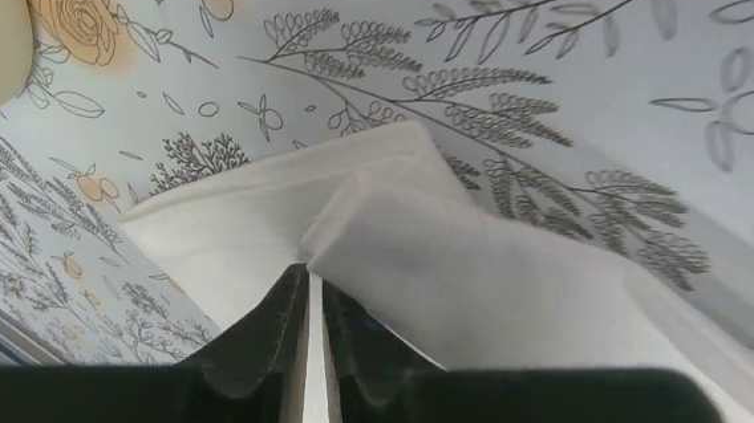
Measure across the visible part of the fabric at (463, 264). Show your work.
Real span ≈ 14.7 cm
Edges: (180, 187), (730, 338)
Apparent span = √((730 - 180)² + (338 - 187)²) = 570 px
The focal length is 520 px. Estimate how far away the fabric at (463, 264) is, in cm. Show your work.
Distance from the camera = focal length · real span / apparent span = 520 · 14.7 / 570 = 13.4 cm
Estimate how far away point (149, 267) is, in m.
0.20
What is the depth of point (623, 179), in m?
0.10
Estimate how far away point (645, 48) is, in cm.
8.8
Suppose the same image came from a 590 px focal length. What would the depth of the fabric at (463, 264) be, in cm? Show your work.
Distance from the camera = focal length · real span / apparent span = 590 · 14.7 / 570 = 15.2 cm
